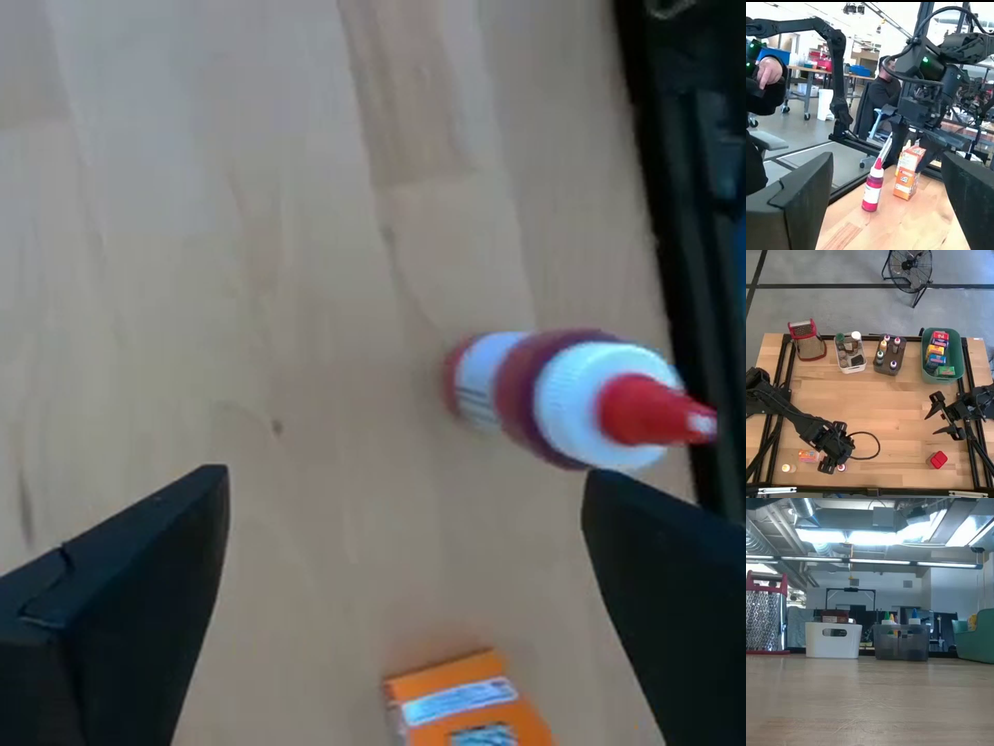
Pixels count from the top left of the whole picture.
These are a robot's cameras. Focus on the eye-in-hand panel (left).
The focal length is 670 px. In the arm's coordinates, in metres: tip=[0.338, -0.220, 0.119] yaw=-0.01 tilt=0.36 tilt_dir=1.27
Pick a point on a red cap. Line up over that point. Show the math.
Red cap: at (643, 411)
Where the gripper would land: (335, 433)
Gap right in the image: about 0.050 m
Gap up in the image: about 0.012 m
Image right, in the arm's axes = (cos(yaw), sin(yaw)) = (cos(-0.01), sin(-0.01)) = (1.000, -0.010)
Image up, in the arm's axes = (-sin(yaw), cos(yaw)) = (0.010, 1.000)
Move = gap right * image right + gap up * image up = 0.050 * (1.000, -0.010) + 0.012 * (0.010, 1.000) = (0.050, 0.011) m
Target = tip + move = (0.338, -0.220) + (0.050, 0.011) = (0.388, -0.209) m
Length of the move = sqrt(0.050^2 + 0.011^2) = 0.051 m
Lined up already (within 0.02 m)? 0.051 >= 0.02, so no
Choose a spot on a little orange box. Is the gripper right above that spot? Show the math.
Little orange box: at (454, 701)
Where the gripper would land: (335, 433)
Gap right in the image: about 0.035 m
Gap up in the image: about -0.084 m
Image right, in the arm's axes = (cos(yaw), sin(yaw)) = (cos(-0.01), sin(-0.01)) = (1.000, -0.010)
Image up, in the arm's axes = (-sin(yaw), cos(yaw)) = (0.010, 1.000)
Move = gap right * image right + gap up * image up = 0.035 * (1.000, -0.010) + (-0.084) * (0.010, 1.000) = (0.034, -0.084) m
Target = tip + move = (0.338, -0.220) + (0.034, -0.084) = (0.372, -0.304) m
Length of the move = sqrt(0.034^2 + (-0.084)^2) = 0.091 m
Lined up (within 0.02 m)? 0.091 >= 0.02, so no
